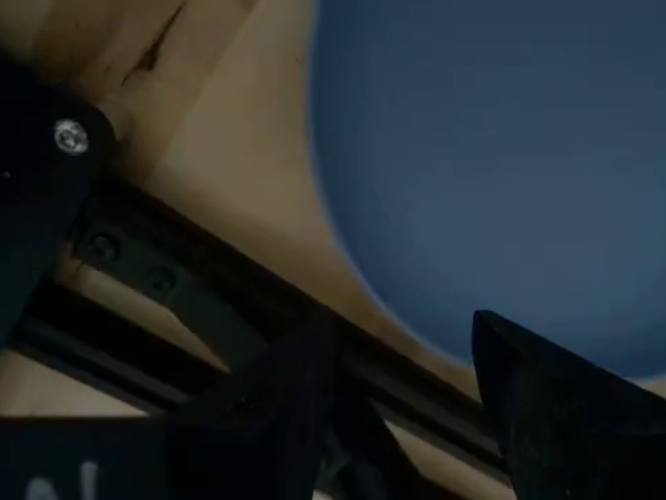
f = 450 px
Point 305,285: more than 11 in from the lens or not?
no

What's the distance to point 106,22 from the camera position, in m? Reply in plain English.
From where the picture was taken, point 106,22 is about 0.144 m away.

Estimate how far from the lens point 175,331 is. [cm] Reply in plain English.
Point 175,331 appears at a camera distance of 20.4 cm.

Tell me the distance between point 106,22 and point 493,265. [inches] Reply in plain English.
The direct distance between point 106,22 and point 493,265 works out to 6.1 in.

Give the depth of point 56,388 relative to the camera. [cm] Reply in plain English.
Seen from the camera, point 56,388 lies at a depth of 22.1 cm.

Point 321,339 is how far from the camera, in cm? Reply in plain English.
The z-distance from the camera to point 321,339 is 8.9 cm.

